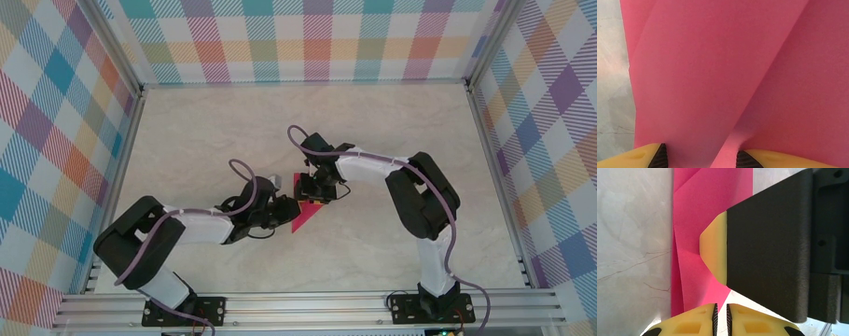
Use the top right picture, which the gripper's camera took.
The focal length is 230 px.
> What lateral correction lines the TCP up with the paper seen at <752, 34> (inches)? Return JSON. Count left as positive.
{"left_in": -0.5}
